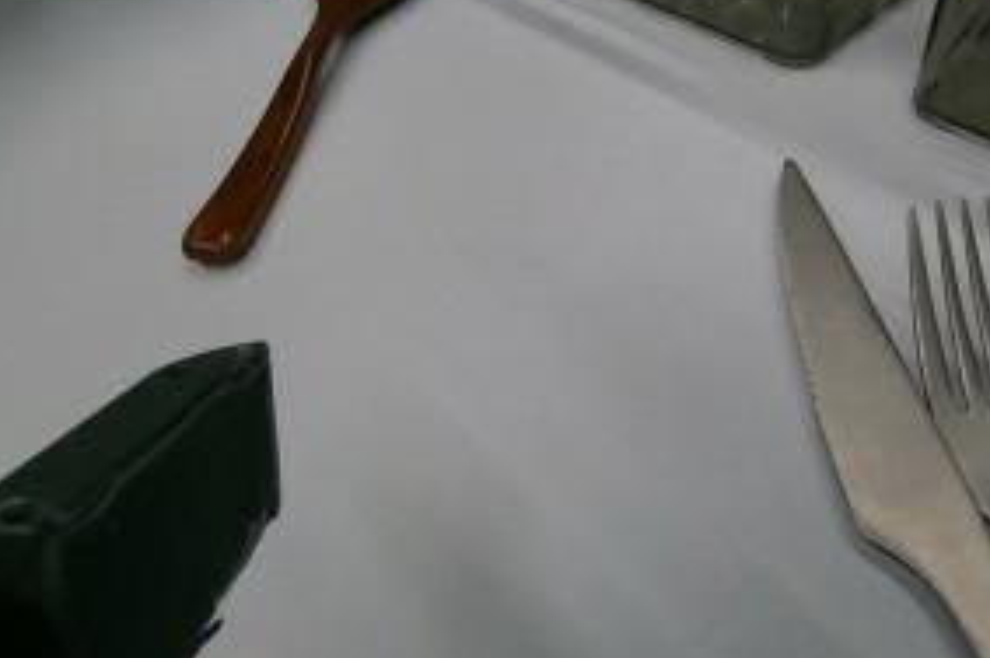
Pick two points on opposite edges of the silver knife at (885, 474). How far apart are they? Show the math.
Actual span ≈ 2.0 cm
Edge pixels: (849, 494), (942, 444)
Apparent span = √((942 − 849)² + (494 − 444)²) = 106 px
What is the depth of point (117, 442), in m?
0.064
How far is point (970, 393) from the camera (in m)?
0.146
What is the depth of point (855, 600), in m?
0.125
